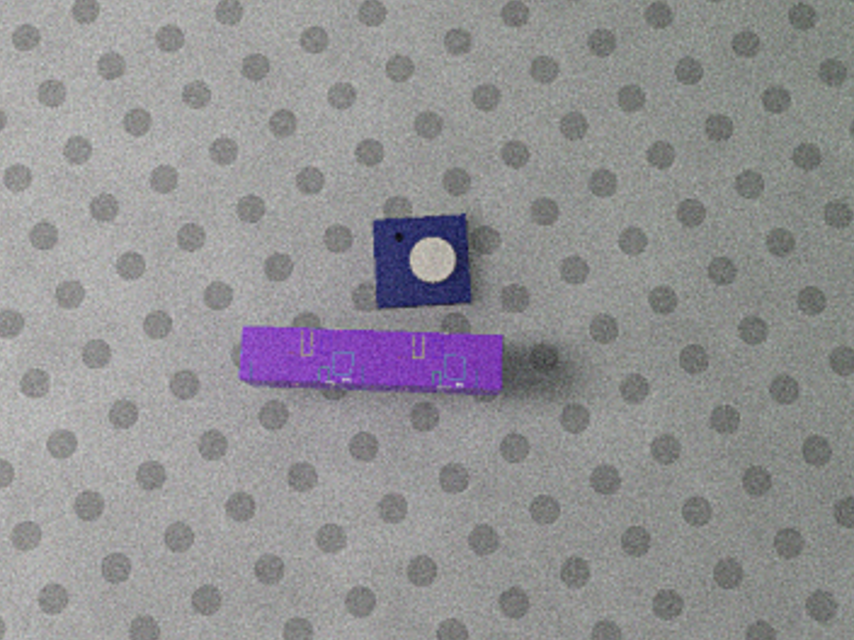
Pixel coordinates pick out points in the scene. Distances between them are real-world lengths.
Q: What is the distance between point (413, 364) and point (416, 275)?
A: 9.2 centimeters
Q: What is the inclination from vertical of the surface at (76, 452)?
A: 90°
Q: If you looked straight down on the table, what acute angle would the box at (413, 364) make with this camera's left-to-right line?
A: 2°
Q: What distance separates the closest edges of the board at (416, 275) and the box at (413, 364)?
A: 2.4 centimeters
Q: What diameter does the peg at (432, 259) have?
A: 3.4 centimeters
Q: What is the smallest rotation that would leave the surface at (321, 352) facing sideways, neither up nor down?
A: 90°
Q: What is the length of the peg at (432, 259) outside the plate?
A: 0.8 centimeters
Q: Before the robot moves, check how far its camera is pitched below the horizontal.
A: 83°
